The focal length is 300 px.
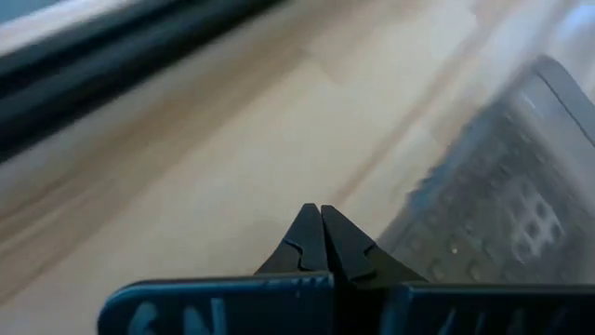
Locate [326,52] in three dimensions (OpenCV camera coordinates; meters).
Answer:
(0.015, -0.063, 0.162)

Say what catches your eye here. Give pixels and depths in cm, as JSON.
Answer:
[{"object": "lid", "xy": [502, 205], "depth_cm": 17.5}]

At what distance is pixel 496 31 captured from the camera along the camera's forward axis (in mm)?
227

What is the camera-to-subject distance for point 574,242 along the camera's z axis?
0.618 feet

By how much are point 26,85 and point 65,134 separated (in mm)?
19

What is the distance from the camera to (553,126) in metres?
0.219

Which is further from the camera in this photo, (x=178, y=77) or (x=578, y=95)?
(x=578, y=95)

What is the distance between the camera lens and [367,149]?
0.153 metres

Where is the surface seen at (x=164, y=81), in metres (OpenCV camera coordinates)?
(-0.057, -0.037, 0.127)

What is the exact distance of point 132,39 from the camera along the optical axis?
116mm

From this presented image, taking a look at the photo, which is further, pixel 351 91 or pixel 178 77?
pixel 351 91

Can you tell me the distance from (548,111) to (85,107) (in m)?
0.288

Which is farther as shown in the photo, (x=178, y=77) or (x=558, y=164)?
(x=558, y=164)

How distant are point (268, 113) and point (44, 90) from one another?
0.269ft

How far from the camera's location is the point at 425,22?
199 millimetres

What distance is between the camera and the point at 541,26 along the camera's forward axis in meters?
0.254

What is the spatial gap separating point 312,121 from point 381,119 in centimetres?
4.1

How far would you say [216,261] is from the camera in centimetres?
11.5
